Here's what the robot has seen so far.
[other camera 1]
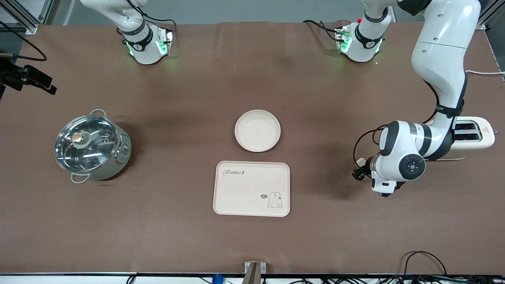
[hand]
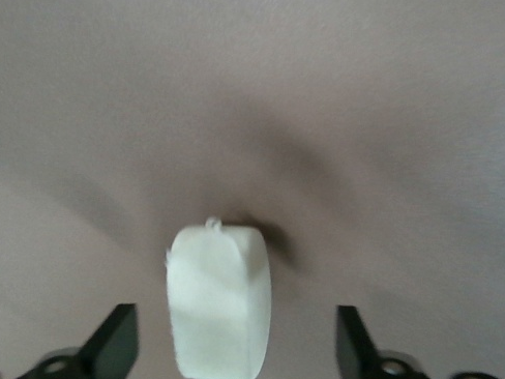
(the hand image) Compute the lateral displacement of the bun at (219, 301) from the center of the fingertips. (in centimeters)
left by 0.5 cm

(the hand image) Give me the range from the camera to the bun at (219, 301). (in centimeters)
approx. 14.9 cm

